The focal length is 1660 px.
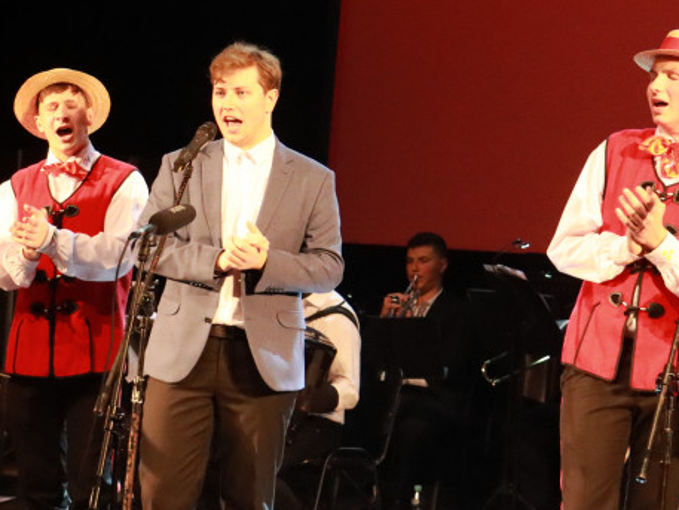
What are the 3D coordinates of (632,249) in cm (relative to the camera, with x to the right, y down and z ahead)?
(73, -1, 426)

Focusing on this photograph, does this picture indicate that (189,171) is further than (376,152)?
No

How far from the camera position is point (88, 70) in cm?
909

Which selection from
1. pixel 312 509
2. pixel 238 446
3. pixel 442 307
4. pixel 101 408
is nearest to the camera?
pixel 101 408

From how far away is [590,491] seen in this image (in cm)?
432

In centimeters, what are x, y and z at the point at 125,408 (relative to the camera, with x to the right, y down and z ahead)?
(-79, 57, 610)

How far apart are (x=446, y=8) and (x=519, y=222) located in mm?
1177

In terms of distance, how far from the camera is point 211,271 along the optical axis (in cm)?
443

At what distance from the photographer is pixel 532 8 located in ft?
27.9

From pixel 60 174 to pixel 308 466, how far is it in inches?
94.9

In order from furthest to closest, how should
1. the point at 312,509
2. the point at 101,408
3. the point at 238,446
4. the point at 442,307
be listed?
the point at 442,307 → the point at 312,509 → the point at 238,446 → the point at 101,408

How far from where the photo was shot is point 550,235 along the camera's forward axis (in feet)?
27.6

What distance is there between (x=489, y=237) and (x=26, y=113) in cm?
362

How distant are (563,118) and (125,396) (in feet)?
10.0

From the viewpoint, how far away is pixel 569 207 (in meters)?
4.52

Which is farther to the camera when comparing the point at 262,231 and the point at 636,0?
the point at 636,0

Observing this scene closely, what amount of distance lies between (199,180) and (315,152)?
435 centimetres

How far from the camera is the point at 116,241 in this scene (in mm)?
4872

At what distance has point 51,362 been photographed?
194 inches

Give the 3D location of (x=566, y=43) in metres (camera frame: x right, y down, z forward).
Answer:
(1.12, -1.04, 8.41)

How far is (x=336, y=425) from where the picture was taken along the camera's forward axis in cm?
709

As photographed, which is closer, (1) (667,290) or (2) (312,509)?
(1) (667,290)

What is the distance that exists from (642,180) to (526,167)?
4060 millimetres
